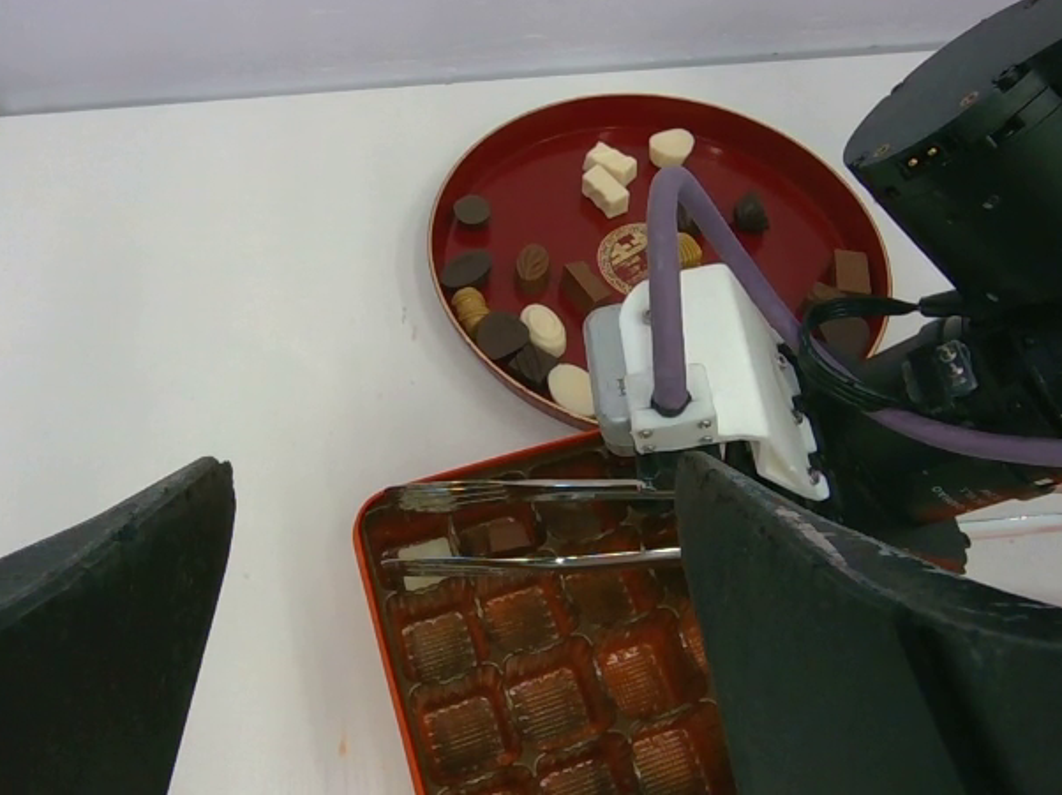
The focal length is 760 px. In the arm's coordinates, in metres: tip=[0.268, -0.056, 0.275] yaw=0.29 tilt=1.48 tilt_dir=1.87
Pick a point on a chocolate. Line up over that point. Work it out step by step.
Chocolate: pixel (468, 270)
Going straight down, the gripper lands at: (468, 718)
Error right in the picture ≈ 0.003 m
Error up in the picture ≈ 0.270 m
Picture right, in the arm's axes = (cos(yaw), sin(yaw)) = (cos(0.29), sin(0.29)) = (0.958, 0.286)
Picture up, in the arm's axes = (-sin(yaw), cos(yaw)) = (-0.286, 0.958)
Move = error right × picture right + error up × picture up = 0.003 × (0.958, 0.286) + 0.270 × (-0.286, 0.958) = (-0.074, 0.260) m
New position = tip + move = (0.268, -0.056) + (-0.074, 0.260) = (0.194, 0.204) m
Distance to move = √((-0.074)² + 0.260²) = 0.270 m
Lined up to begin with (within 0.02 m)? 0.270 ≥ 0.02, so no
